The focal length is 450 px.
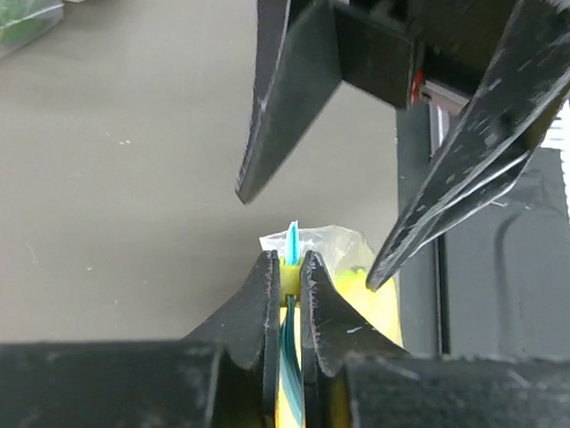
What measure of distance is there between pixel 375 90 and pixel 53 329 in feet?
0.992

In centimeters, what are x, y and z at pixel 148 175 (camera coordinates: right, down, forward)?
(-11.6, -3.3, 38.4)

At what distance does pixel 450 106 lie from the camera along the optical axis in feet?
0.641

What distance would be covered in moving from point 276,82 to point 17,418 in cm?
16.1

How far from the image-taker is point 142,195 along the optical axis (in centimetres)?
37.9

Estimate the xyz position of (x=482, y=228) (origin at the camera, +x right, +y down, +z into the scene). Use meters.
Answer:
(0.171, 0.013, 0.387)

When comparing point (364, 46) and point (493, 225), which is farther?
point (493, 225)

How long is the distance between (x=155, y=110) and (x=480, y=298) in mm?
323

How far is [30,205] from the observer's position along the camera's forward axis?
371 mm

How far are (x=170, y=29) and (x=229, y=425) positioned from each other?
0.433m

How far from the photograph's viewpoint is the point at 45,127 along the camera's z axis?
0.388 meters

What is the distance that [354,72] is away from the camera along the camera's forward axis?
0.209 meters

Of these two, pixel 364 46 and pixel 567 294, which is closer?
pixel 364 46

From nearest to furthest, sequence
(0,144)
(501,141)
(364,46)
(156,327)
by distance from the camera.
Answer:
1. (501,141)
2. (364,46)
3. (156,327)
4. (0,144)

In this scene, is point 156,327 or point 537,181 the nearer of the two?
point 156,327

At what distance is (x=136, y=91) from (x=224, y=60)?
0.276ft

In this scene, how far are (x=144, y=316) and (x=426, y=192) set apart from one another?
273mm

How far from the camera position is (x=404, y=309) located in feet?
1.237

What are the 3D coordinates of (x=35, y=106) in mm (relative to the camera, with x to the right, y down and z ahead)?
(-218, -94, 391)

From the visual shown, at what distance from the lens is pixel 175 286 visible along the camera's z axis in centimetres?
36.4

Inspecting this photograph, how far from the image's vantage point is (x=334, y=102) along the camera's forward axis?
0.412 m

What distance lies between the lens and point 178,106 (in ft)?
1.312

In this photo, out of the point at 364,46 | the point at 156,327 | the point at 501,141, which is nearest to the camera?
the point at 501,141
